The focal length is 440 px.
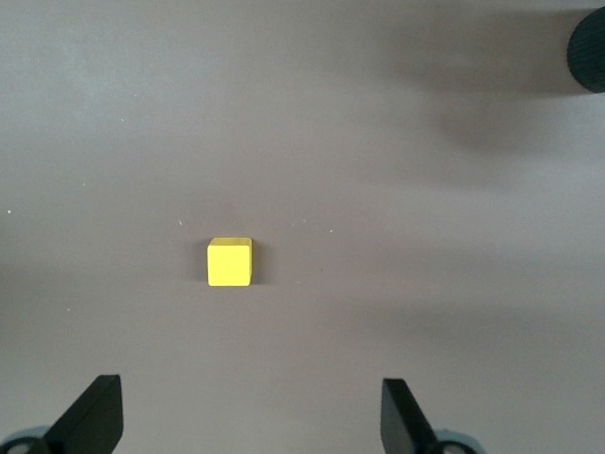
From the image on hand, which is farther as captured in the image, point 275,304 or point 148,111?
point 275,304

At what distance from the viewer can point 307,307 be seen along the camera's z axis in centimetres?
58.3

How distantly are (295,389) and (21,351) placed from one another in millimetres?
380

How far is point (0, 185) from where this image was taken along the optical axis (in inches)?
21.44

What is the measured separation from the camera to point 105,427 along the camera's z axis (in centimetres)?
13.4

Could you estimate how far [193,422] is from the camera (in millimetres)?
611

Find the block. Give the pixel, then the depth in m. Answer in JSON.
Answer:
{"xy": [229, 262], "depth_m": 0.517}

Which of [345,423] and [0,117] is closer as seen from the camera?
[0,117]

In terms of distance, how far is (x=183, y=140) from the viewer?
21.25 inches

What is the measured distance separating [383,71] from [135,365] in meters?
0.500

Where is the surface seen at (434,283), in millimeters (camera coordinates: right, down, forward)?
(170, 73, 580)

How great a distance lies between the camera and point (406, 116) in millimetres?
540

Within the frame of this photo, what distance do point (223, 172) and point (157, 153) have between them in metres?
0.085

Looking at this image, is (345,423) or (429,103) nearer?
(429,103)

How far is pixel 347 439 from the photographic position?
0.620 metres

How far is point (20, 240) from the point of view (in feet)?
1.832

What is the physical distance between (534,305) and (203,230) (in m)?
0.443

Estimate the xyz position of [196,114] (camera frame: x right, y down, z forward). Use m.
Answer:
(-0.130, -0.137, 0.535)
